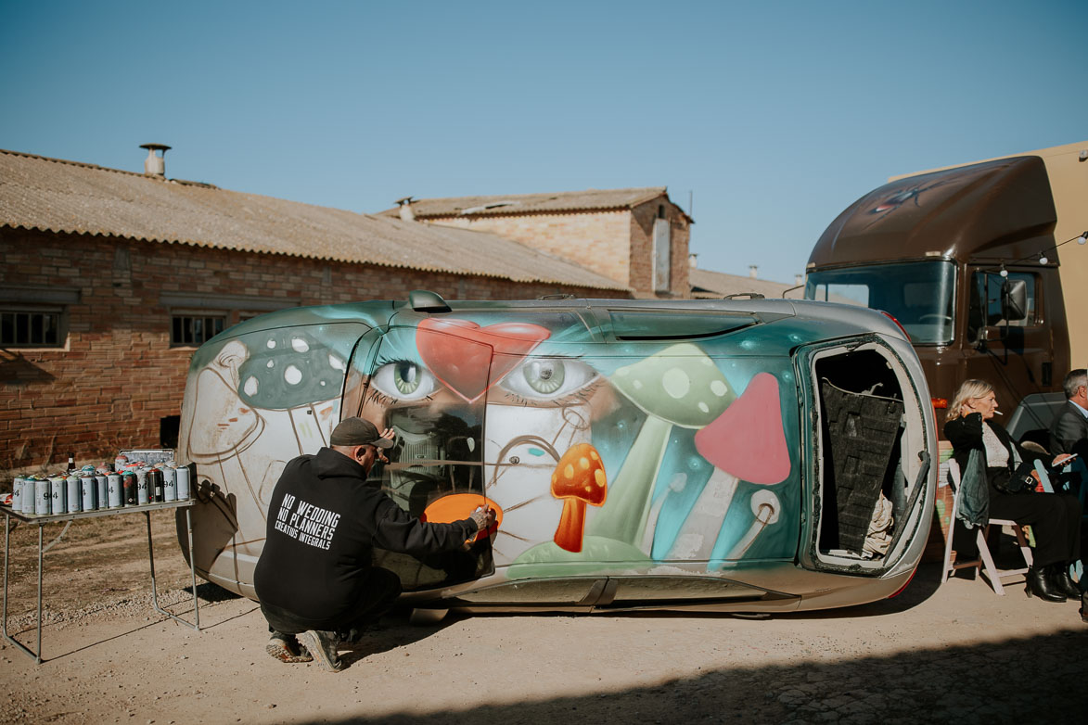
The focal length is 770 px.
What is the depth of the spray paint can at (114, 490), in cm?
478.1
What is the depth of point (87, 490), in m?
4.703
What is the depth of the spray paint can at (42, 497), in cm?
455.9
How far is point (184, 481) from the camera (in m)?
4.941
